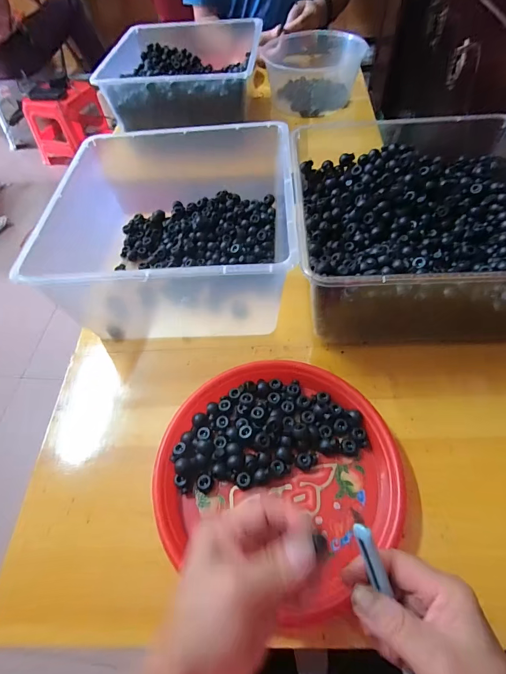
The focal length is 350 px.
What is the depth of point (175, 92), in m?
0.71
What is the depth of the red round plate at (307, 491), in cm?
36.3
